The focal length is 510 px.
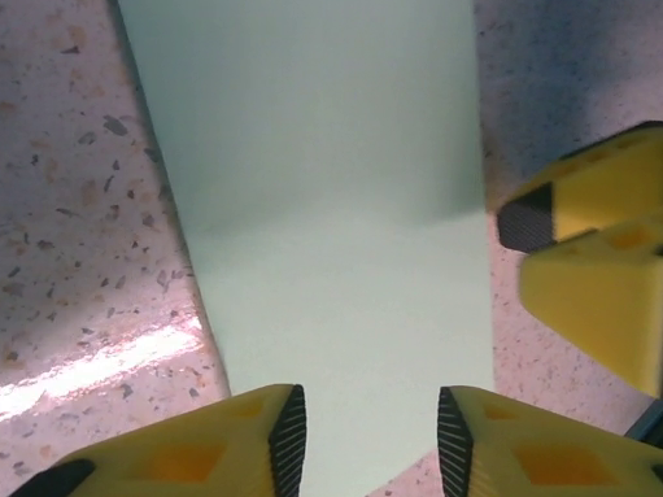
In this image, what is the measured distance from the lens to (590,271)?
0.114 m

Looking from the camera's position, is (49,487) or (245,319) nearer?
(49,487)

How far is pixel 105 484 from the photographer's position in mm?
61

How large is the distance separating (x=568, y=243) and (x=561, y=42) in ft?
0.372

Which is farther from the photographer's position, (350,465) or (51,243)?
(350,465)

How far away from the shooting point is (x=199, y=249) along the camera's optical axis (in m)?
0.125

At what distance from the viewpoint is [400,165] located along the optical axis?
0.158 metres

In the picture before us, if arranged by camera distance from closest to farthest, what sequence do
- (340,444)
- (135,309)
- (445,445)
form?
(445,445), (135,309), (340,444)

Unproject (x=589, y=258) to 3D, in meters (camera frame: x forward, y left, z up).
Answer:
(0.116, -0.061, -0.002)

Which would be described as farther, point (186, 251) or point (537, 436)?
point (186, 251)

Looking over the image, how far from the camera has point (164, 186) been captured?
116mm

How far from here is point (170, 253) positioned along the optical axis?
0.121 m

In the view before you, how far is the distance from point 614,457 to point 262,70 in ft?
0.350

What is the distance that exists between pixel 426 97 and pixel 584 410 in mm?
230

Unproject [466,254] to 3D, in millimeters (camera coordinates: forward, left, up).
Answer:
(189, -51, -2)

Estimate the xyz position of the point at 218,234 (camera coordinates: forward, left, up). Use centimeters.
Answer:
(12.7, 2.8, 0.4)

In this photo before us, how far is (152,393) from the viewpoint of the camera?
127 millimetres

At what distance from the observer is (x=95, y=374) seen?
0.118 meters

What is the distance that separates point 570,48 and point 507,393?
15.6cm

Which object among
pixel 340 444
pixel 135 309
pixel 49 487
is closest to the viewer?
pixel 49 487

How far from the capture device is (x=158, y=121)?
0.112m

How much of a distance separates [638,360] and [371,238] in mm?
80
